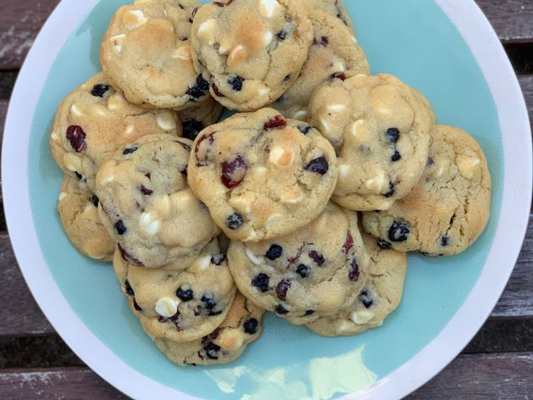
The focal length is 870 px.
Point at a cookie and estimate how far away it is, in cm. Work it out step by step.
Pixel: (263, 175)
Endpoints: (188, 171), (335, 176)
Size in the image = sqrt((335 - 188)**2 + (176 - 171)**2) = 147 px
Actual size ~ 7.4 cm
Depth = focal length * actual size / size in the image = 870 * 7.4 / 147 = 43.8 cm
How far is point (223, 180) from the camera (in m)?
0.433
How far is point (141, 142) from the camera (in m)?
0.464
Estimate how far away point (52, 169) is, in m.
0.520
